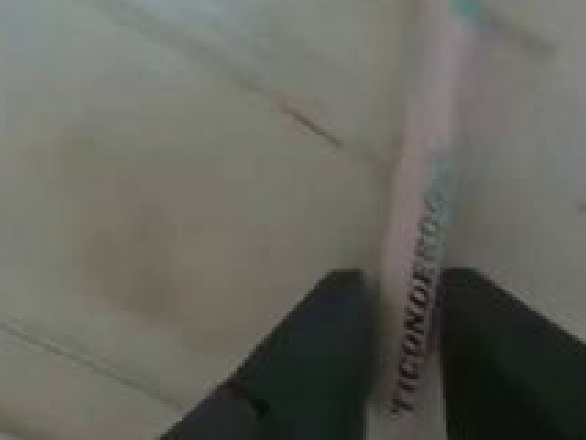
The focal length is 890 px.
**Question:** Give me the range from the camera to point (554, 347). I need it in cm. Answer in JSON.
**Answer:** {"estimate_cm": 8.3}

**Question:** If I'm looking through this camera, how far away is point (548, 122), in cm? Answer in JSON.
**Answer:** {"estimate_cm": 9.7}

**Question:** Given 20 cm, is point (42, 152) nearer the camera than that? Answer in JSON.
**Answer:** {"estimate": true}

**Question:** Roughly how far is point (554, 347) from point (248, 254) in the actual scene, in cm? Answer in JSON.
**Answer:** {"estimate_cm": 3.4}

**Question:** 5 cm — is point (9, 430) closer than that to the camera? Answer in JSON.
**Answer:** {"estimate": false}

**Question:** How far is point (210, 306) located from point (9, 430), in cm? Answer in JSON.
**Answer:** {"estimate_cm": 2.6}

